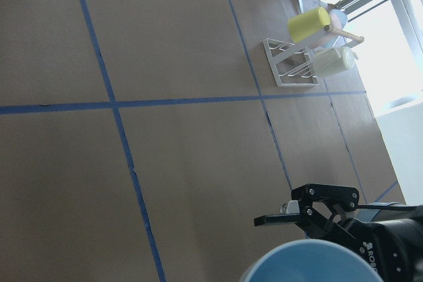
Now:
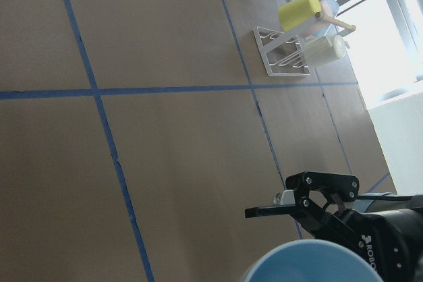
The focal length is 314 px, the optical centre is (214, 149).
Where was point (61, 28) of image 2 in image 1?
[82, 44]
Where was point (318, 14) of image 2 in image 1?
[327, 27]
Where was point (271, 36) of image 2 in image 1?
[281, 48]
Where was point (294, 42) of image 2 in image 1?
[303, 53]
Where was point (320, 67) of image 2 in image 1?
[328, 77]
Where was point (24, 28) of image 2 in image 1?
[48, 45]
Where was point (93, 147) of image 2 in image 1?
[111, 157]
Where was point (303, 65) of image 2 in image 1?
[312, 75]
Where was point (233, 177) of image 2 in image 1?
[243, 186]
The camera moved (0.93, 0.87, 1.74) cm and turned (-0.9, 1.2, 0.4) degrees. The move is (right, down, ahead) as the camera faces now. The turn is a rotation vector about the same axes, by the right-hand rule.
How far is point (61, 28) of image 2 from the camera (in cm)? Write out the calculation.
In image 1: (82, 44)
Lens distortion: small
With the camera's turn undone = (82, 44) rotated by (0.9, -1.2, -0.4) degrees = (73, 38)
Parallax in x = 73 - 61 = 12 px
Pixels from centre = 73 - 214 = -141 px
Depth = (focal length × move right - pixels from centre × move ahead) / parallax = (314 × 0.93 - (-141) × 1.74) / 12 = (292.02 - (-245.34)) / 12 = 537.36 / 12 = 44.8 cm
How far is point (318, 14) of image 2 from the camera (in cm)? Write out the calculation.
In image 1: (327, 27)
Lens distortion: small
With the camera's turn undone = (327, 27) rotated by (0.9, -1.2, -0.4) degrees = (319, 21)
Parallax in y = 21 - 14 = 7 px, too small to triangulate
Depth by eye ≈ 69.5 cm
